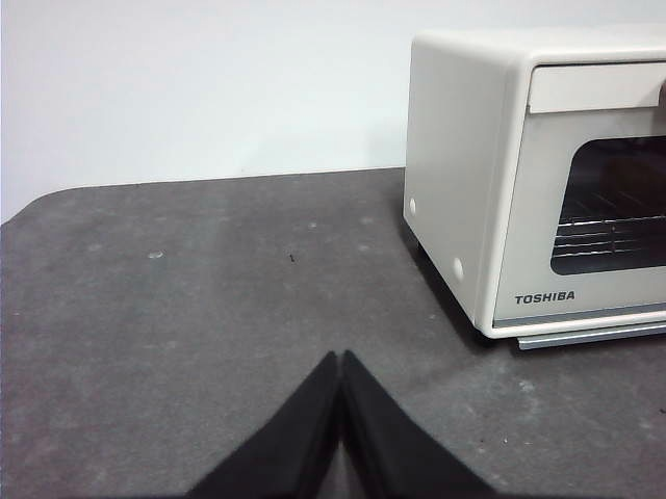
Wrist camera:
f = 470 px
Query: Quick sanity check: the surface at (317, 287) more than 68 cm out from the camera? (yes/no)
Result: no
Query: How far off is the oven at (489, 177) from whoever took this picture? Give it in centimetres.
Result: Looks like 28.3 cm.
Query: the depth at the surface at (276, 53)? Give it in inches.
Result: It's about 26.0 in away.
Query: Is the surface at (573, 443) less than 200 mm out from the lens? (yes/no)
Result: no
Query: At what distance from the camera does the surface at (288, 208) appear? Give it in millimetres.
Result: Approximately 612 mm.
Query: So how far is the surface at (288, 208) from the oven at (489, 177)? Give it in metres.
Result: My estimate is 0.364 m.
